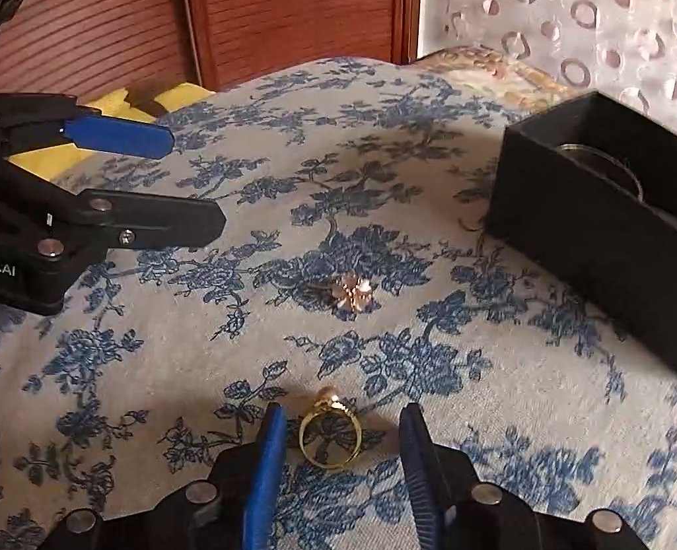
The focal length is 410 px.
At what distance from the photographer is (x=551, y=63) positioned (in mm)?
1626

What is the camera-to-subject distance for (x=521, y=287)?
166mm

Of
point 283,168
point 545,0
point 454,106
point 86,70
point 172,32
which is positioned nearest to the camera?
point 283,168

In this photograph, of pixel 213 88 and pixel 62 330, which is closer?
pixel 62 330

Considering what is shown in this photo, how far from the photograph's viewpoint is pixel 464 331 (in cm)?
15.1

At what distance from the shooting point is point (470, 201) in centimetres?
20.8

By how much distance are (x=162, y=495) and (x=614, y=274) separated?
189 mm

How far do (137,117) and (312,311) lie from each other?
52.5 centimetres

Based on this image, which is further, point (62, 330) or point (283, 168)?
point (283, 168)

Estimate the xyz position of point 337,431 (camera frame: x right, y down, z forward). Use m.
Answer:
(0.000, 0.051, 0.125)

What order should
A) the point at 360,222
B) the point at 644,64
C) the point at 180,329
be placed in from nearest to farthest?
the point at 180,329
the point at 360,222
the point at 644,64

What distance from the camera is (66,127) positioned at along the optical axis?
6.09 inches

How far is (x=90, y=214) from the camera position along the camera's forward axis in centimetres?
10.0

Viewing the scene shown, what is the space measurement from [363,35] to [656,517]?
4.169ft

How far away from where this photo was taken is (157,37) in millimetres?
684

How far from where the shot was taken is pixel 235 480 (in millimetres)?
74

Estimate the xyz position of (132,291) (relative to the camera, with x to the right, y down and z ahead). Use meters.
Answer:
(-0.096, 0.006, 0.172)

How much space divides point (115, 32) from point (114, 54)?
0.047 m

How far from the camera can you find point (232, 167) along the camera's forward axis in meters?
0.241

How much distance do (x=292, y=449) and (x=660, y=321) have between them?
6.03 inches

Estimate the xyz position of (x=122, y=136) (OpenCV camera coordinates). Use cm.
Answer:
(-11.1, -7.4, 18.2)

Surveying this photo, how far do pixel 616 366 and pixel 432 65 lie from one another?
1.199 metres

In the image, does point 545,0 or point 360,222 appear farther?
point 545,0
